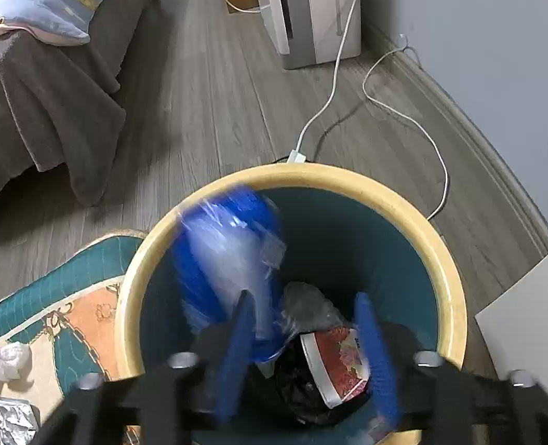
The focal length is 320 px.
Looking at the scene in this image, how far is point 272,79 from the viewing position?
0.813 m

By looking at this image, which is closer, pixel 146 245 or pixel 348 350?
pixel 146 245

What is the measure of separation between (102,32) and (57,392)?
960 mm

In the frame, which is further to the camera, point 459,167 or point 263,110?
point 263,110

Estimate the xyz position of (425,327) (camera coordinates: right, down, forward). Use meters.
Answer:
(0.116, 0.083, 0.218)

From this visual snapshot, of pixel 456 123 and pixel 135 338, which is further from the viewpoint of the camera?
pixel 456 123

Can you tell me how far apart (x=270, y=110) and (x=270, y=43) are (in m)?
0.380

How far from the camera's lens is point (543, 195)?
0.373m

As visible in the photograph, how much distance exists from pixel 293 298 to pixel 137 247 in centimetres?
19.5

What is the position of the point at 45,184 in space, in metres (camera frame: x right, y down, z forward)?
(-0.701, -0.113, 0.786)

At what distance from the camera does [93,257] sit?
29.6 cm

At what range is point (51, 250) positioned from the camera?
645mm

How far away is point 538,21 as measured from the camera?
0.830 ft

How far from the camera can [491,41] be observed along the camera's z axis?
370 millimetres

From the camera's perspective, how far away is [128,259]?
0.299 m

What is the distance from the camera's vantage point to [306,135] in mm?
668

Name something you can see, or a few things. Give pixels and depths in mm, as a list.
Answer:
- floor (227,102): 792 mm
- wall (518,13): 282 mm

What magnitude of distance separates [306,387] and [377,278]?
165mm
